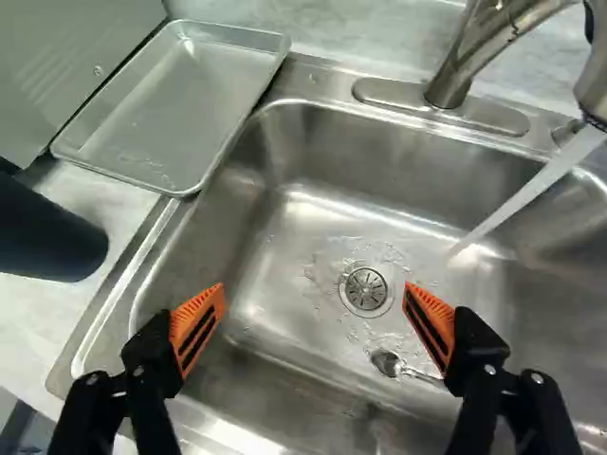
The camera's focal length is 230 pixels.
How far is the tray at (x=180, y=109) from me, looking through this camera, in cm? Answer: 33.5 cm
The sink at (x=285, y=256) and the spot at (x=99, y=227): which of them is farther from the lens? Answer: the sink at (x=285, y=256)
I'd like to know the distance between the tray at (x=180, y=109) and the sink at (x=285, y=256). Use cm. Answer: 30.2 cm
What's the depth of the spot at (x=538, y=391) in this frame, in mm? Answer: 91 mm
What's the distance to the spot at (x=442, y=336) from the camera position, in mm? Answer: 124 mm
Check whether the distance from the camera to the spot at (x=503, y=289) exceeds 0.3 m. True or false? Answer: true
